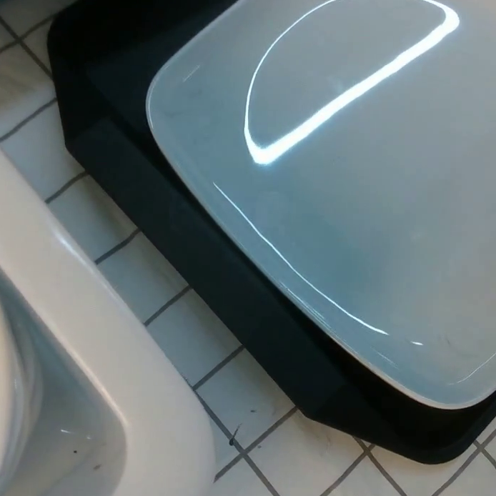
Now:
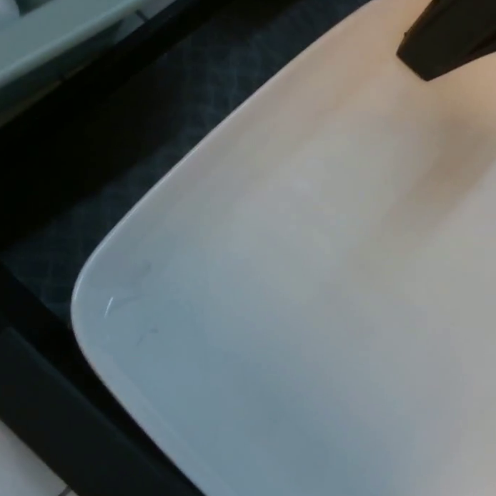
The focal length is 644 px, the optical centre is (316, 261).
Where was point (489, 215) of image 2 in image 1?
[474, 77]
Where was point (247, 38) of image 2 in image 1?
out of view
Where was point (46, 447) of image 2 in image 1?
[122, 188]
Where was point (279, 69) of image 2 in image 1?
out of view
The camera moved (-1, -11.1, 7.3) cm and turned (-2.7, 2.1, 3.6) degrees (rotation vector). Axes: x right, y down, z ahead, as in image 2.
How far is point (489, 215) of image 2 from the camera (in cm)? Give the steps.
Match in image 1: (474, 77)
Lens distortion: small
Corrected for the turn = (474, 77) rotated by (2.7, -2.1, -3.6) degrees = (439, 36)
Parallax in y = 36 − 215 = -179 px
Pixels from centre = 36 − 261 = -225 px
Depth = (focal length × move down − pixels from centre × move ahead) / parallax = (644 × (-11.1) − (-225) × 7.3) / (-179) = (-7148.4 − (-1642.5)) / (-179) = -5505.9 / (-179) = 30.8 cm
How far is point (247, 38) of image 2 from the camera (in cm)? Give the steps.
Match in image 1: out of view, so can't triangulate
Estimated depth ≈ 30.0 cm
